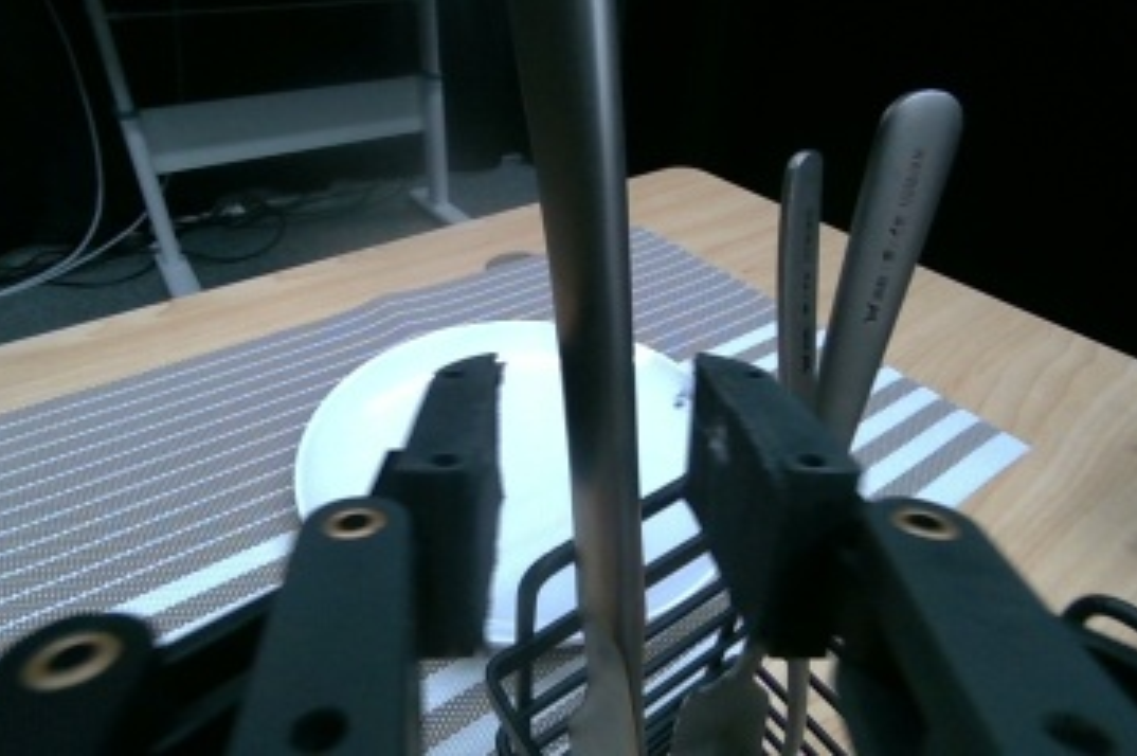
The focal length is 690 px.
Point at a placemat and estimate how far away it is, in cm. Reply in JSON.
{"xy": [128, 513], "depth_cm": 29.7}
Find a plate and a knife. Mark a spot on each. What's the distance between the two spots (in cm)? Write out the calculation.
Plate: at (360, 420), depth: about 33.4 cm
Knife: at (916, 135), depth: about 11.2 cm
Offset across the image: about 15.7 cm
Depth offset = 33.4 - 11.2 = 22.2 cm
Total distance = sqrt(offset across the image^2 + depth offset^2) = sqrt(15.7^2 + 22.2^2) = 27.2 cm
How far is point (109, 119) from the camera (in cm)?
166.3
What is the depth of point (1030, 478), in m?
0.33
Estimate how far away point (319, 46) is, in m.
1.82
